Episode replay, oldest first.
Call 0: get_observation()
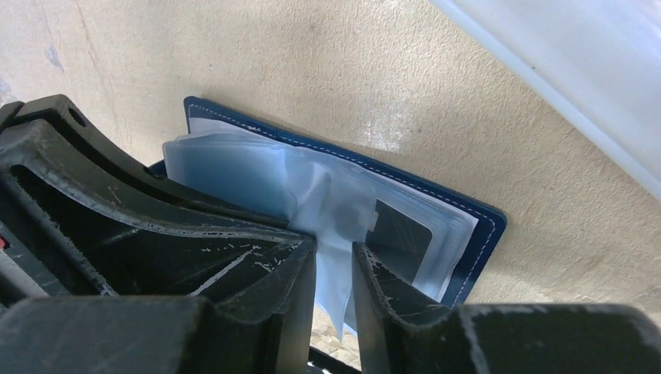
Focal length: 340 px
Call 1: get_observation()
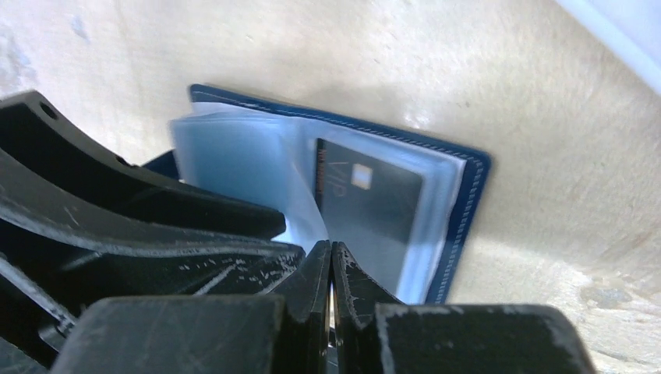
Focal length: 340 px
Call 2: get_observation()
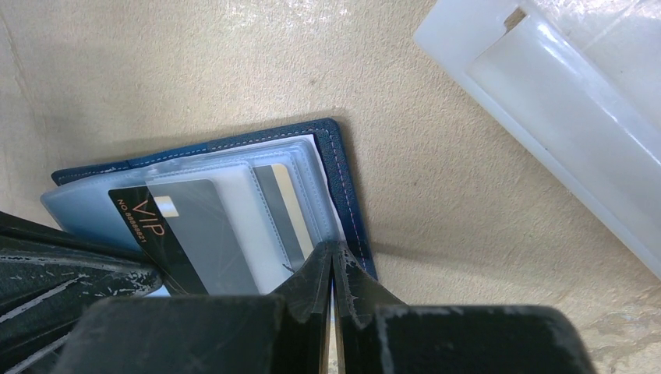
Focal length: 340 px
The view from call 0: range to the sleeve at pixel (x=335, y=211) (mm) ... 156
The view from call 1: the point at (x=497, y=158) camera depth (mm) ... 129
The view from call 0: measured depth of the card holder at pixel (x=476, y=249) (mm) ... 134
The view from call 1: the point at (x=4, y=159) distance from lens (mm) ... 91
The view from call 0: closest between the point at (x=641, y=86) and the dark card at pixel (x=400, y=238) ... point at (x=641, y=86)
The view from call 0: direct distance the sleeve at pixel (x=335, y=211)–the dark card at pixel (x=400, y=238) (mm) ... 32
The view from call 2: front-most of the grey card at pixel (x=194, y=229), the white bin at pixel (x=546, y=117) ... white bin
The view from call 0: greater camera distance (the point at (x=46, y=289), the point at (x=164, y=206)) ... point at (x=164, y=206)
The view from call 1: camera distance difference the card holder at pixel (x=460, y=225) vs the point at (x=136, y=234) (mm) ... 37
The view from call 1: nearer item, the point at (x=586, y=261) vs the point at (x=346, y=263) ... point at (x=346, y=263)
